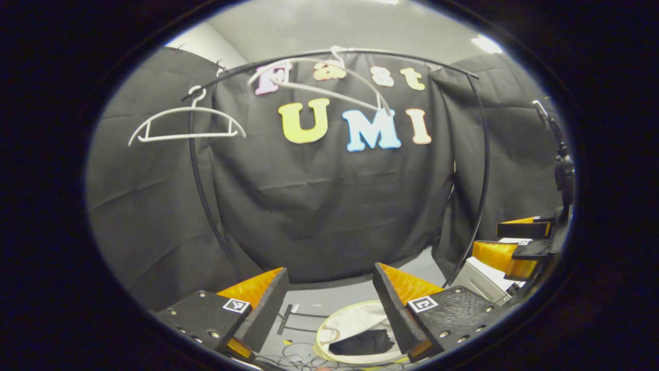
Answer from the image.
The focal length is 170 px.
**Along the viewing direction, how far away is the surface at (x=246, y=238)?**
It's 92.7 centimetres away.

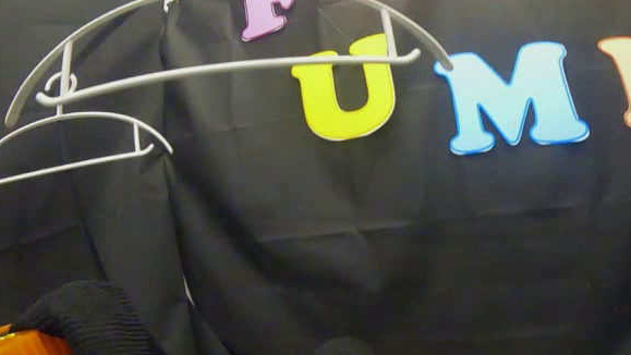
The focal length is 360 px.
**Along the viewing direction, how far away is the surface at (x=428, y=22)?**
It's 78.4 centimetres away.

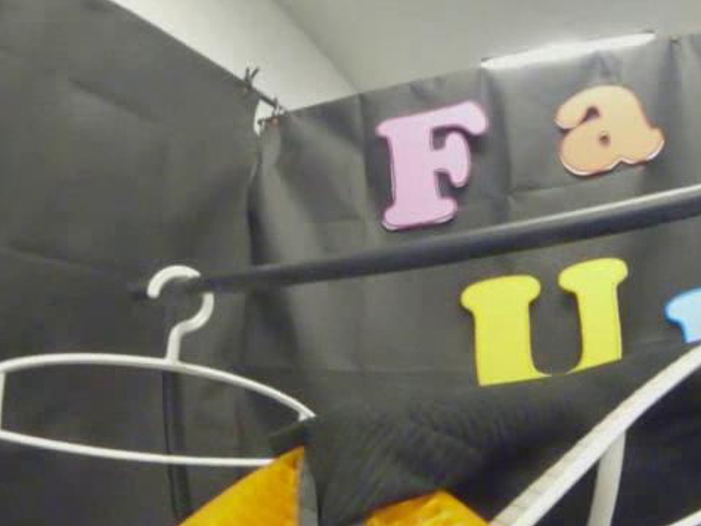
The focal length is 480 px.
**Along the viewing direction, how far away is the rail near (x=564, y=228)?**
It's 23.9 centimetres away.

